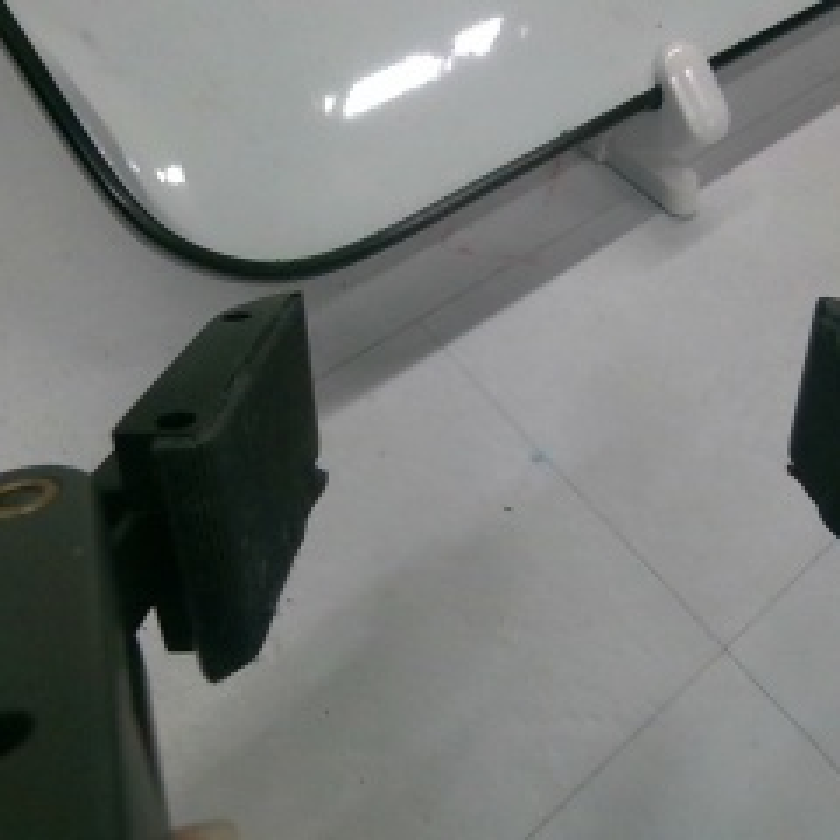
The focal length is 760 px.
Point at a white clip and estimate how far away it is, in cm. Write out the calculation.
Position in the image: (656, 141)
Opposite edges: (638, 185), (715, 81)
Apparent span = √((715 - 638)² + (185 - 81)²) = 129 px
Actual span ≈ 3.1 cm
Depth = focal length · actual span / apparent span = 760 · 3.1 / 129 = 18.3 cm
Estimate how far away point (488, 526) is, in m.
0.145
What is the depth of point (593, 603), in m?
0.138
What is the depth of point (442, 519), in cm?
14.5
